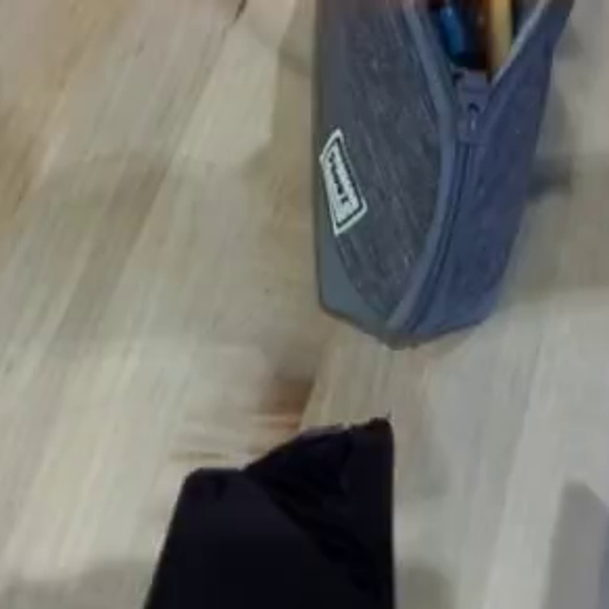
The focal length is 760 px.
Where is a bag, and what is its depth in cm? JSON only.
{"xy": [413, 188], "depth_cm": 27.0}
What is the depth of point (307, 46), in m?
0.37
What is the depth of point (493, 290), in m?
0.32
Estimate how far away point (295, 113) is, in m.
0.36
